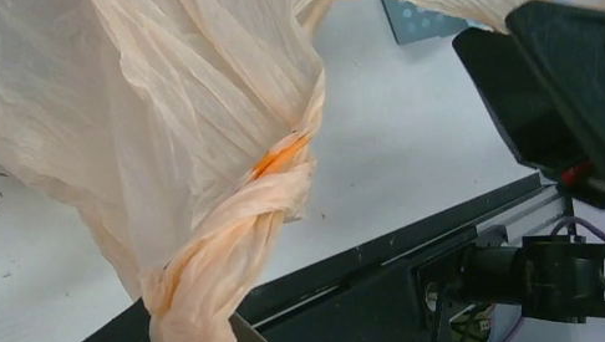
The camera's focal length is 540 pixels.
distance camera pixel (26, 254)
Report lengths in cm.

29.8 centimetres

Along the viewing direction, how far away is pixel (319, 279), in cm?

47.7 centimetres

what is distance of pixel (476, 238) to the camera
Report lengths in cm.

66.5 centimetres

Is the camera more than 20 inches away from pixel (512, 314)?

Yes

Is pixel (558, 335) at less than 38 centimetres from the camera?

No

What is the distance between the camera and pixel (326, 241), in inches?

19.2 inches

